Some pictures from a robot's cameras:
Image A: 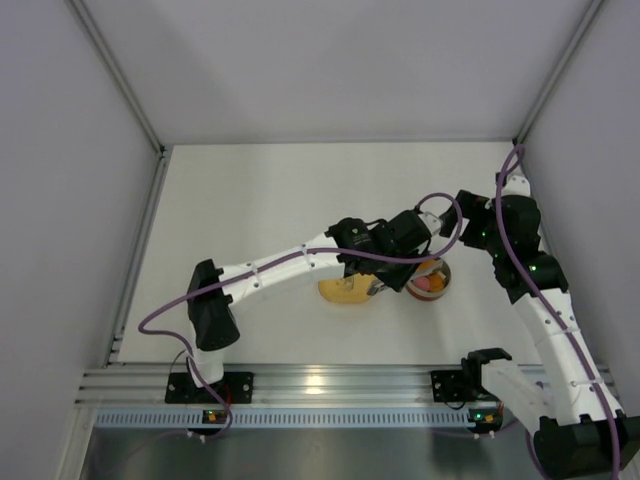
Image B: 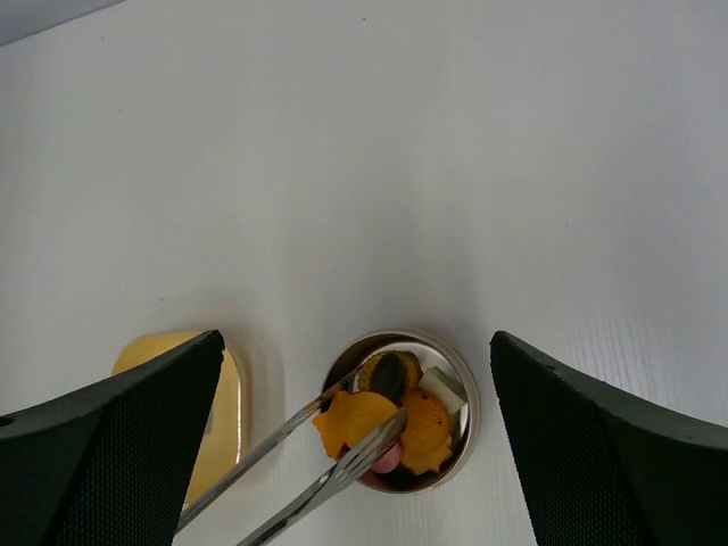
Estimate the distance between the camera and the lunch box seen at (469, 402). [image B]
31.3 cm

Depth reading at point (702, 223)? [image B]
31.4 cm

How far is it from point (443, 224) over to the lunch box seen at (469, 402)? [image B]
14.5 cm

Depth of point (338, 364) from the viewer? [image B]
33.1 cm

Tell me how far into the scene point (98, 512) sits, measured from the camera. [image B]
8.8 cm

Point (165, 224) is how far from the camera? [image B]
46.5 cm

